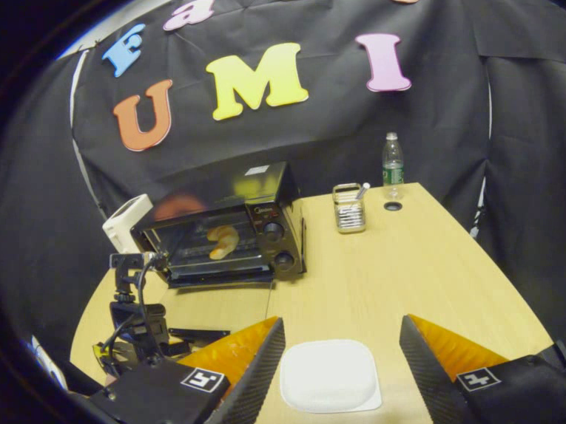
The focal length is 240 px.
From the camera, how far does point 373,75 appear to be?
687 mm

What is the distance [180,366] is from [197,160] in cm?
92.1

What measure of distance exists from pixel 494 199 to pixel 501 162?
197mm

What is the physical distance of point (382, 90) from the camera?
0.708 metres

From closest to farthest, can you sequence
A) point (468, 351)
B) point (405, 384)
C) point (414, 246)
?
point (468, 351), point (405, 384), point (414, 246)

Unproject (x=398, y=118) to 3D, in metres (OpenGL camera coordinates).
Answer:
(0.407, 0.414, -0.751)

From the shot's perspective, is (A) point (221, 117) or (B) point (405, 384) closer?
(B) point (405, 384)

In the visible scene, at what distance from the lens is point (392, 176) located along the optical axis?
65.4cm

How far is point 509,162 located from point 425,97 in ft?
1.485

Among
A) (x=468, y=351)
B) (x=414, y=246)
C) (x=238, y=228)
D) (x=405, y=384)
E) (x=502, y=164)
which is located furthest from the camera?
(x=502, y=164)

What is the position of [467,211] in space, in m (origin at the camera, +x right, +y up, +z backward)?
(0.874, 0.020, -0.883)

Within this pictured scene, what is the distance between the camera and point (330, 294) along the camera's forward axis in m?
0.424

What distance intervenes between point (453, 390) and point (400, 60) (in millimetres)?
1002

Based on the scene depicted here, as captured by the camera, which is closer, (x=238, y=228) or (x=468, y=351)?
(x=468, y=351)

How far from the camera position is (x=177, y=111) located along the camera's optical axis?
0.791 m

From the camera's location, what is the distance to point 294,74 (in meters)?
0.737

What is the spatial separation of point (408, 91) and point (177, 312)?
1.067m

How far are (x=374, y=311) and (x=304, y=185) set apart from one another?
0.642 m

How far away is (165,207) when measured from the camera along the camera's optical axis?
20.01 inches

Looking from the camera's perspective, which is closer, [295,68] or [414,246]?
[414,246]

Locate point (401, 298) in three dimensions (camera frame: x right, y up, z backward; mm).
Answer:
(207, -177, -361)

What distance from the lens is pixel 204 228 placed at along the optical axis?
619mm

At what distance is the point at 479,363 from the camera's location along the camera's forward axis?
0.172 ft
